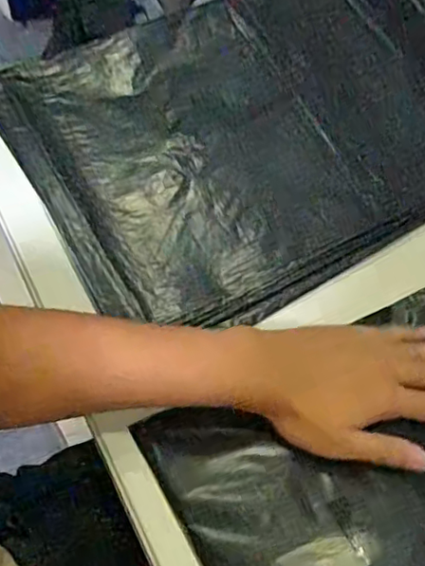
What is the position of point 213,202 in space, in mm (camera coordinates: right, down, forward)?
(3, -68, 537)

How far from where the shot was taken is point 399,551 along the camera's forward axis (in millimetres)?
393

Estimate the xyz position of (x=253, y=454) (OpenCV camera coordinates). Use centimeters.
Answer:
(3.0, 12.5, 43.0)

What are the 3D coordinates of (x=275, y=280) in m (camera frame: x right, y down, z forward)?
(0.053, -0.002, 0.502)

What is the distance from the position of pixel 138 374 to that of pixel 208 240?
0.156m

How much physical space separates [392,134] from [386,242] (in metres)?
0.125

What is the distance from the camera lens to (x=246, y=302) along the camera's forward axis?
494mm

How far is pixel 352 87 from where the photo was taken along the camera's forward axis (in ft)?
1.950

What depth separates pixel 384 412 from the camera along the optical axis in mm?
421

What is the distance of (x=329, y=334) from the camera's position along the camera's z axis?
0.441m

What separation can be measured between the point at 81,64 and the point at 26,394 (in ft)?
1.082

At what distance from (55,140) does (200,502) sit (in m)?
0.342

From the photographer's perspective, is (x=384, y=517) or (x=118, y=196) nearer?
(x=384, y=517)

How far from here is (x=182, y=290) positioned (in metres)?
0.496

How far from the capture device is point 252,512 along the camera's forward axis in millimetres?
409

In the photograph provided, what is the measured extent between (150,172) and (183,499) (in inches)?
11.25

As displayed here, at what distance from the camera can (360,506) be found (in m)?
0.409

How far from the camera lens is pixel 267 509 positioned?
1.347 feet

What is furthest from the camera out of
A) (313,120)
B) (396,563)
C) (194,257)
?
(313,120)

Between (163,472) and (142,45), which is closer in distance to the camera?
(163,472)

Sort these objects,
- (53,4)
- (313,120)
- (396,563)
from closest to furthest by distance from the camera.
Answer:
(396,563), (313,120), (53,4)

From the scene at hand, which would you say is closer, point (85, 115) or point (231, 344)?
point (231, 344)

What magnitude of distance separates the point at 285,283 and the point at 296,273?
13 mm
